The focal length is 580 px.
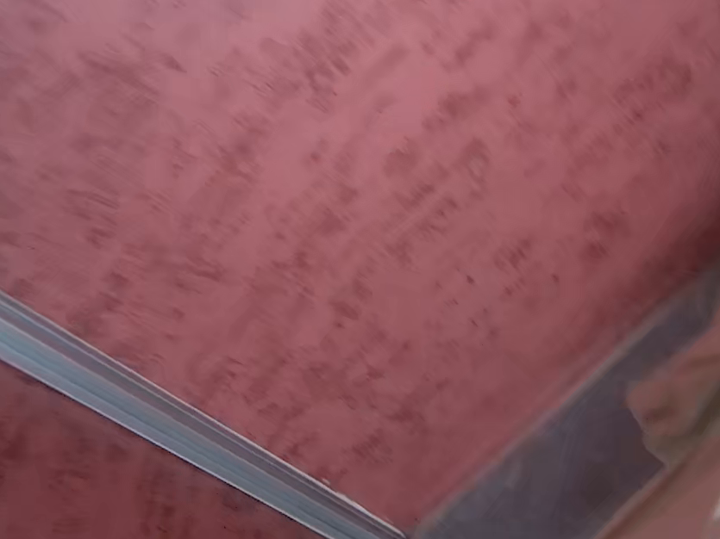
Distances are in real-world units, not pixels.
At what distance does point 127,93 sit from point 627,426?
520 mm

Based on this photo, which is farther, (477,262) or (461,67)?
(477,262)

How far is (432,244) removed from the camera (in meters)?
0.58

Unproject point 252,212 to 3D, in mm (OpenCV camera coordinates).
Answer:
(-86, -44, 556)

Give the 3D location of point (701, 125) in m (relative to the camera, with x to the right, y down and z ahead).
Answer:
(0.346, -0.140, 0.547)

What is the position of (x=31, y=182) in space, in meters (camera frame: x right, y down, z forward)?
(-0.244, -0.058, 0.538)

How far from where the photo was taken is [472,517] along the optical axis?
638 millimetres

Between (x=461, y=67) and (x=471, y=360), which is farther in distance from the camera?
(x=471, y=360)

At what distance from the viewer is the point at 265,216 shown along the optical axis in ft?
1.83

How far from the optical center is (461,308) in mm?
612

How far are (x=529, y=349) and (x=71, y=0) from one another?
0.49 m

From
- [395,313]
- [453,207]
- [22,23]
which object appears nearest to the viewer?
[22,23]

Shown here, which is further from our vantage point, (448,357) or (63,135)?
(448,357)

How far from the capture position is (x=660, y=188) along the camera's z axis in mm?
570

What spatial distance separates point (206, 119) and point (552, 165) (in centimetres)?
30.4

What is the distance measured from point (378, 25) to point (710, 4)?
302 millimetres

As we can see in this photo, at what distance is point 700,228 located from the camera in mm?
595

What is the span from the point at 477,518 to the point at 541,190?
0.35m

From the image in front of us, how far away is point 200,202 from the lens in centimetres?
55.1

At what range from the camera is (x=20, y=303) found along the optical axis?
580mm

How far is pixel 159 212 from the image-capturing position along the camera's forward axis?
55.2cm

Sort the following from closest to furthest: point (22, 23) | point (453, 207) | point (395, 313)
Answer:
point (22, 23) < point (453, 207) < point (395, 313)

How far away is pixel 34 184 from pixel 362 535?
46.2 centimetres
